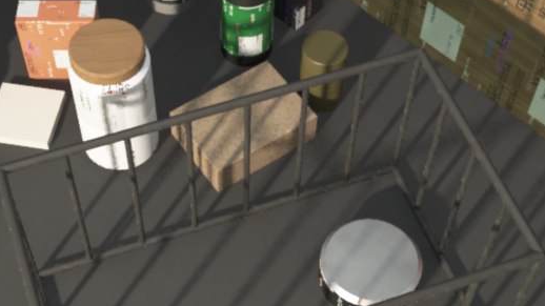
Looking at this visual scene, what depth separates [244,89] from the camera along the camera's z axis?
0.954 metres

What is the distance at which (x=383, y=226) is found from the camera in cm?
87.5

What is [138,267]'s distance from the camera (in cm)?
88.5

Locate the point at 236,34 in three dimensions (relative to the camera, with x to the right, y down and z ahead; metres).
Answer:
(-0.035, -0.114, 0.978)

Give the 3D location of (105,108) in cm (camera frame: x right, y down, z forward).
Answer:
(-14.1, -3.7, 85.8)

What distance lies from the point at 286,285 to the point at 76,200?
0.659 feet

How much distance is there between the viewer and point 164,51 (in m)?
1.024

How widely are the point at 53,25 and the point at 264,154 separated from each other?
9.03 inches

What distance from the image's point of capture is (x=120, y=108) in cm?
86.1

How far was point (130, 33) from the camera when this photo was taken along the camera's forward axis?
2.799 ft

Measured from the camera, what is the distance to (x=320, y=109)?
981 millimetres

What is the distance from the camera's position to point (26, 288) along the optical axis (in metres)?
0.679
